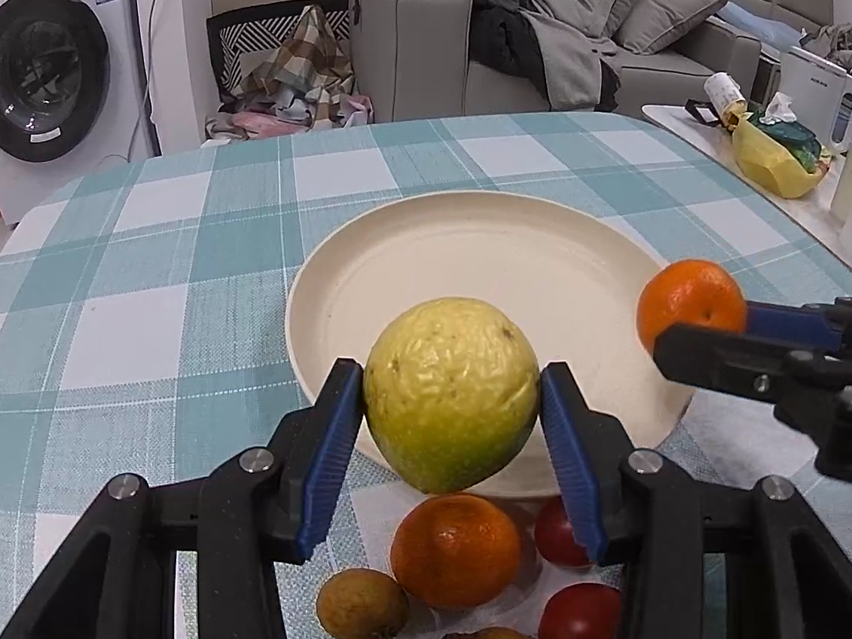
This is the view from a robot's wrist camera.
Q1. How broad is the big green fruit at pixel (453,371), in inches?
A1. 1.8

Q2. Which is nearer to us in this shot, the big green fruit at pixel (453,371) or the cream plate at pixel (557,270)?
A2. big green fruit

